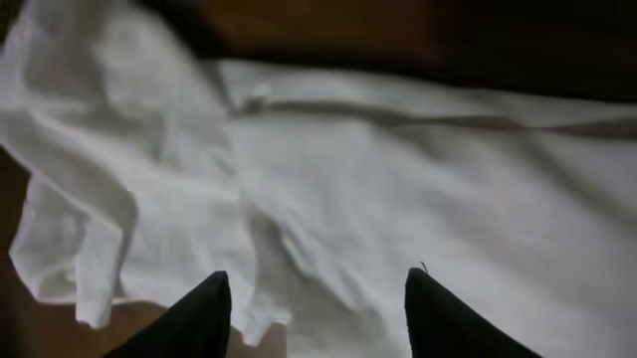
In the actual world, the point at (187, 245) is how far from the point at (66, 174)? A rough figure will do.
approximately 12 cm
In the actual world, the point at (424, 150) is how far from the point at (429, 189)? A rough figure will do.
approximately 2 cm
In the actual world, the point at (468, 121) is how far from the point at (377, 111)? A rough figure will do.
approximately 5 cm
What's the depth of the point at (187, 245) in this frame? A rough figure will do.
approximately 25 cm
